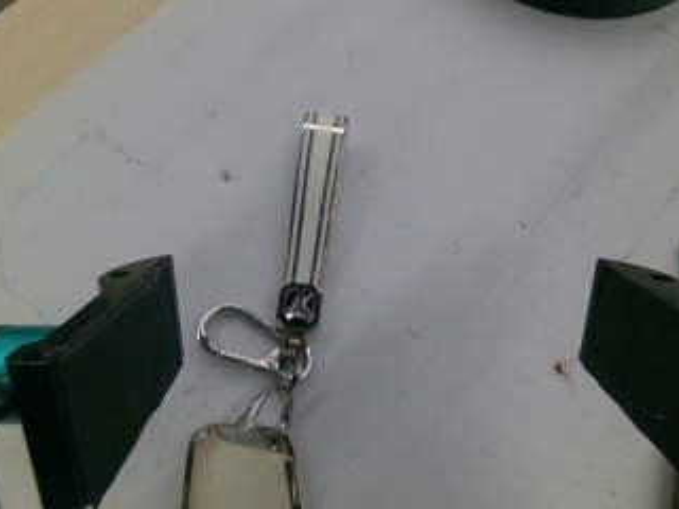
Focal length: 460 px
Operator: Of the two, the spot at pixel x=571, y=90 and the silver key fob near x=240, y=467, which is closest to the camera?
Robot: The silver key fob near x=240, y=467.
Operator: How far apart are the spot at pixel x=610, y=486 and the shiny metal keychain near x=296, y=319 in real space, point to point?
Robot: 0.127 metres.
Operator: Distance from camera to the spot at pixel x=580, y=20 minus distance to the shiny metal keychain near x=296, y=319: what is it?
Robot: 0.052 metres.
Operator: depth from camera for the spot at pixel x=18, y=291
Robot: 0.185 metres.
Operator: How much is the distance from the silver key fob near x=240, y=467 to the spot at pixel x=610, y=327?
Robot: 0.121 metres.
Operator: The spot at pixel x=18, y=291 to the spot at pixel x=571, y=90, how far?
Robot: 0.256 metres.
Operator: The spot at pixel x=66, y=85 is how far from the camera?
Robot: 0.215 metres.
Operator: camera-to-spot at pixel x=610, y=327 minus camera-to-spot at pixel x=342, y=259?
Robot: -0.095 metres.
